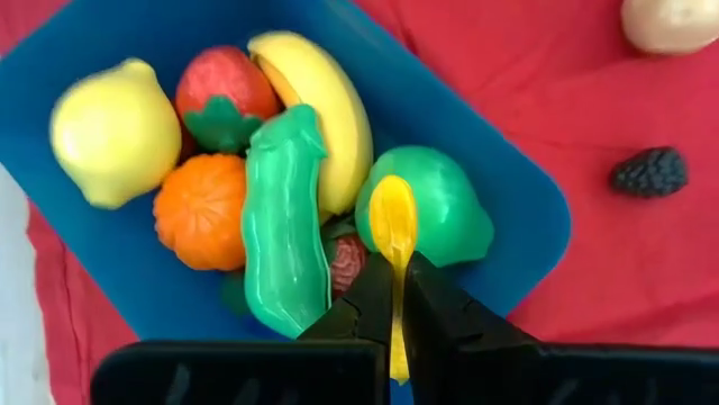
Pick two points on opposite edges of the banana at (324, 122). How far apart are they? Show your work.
Physical span ≈ 8.0 cm
Edges: (285, 32), (357, 196)
Span in the image = √((357 - 285)² + (196 - 32)²) = 179 px
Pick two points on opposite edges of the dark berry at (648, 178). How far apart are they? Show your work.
Physical span ≈ 2.1 cm
Edges: (645, 150), (651, 196)
Span in the image = √((651 - 645)² + (196 - 150)²) = 46 px
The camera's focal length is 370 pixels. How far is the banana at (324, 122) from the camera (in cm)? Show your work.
Distance from the camera = focal length · physical span / span in the image = 370 · 8.0 / 179 = 16.5 cm
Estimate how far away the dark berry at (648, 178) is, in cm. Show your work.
Distance from the camera = focal length · physical span / span in the image = 370 · 2.1 / 46 = 16.9 cm
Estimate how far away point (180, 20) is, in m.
0.163
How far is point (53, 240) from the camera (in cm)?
19.0
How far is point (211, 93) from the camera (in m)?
0.149
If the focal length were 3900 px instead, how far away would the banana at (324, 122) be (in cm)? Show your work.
Distance from the camera = focal length · physical span / span in the image = 3900 · 8.0 / 179 = 174.3 cm
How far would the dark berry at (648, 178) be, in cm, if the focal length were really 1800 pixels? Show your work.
Distance from the camera = focal length · physical span / span in the image = 1800 · 2.1 / 46 = 82.2 cm
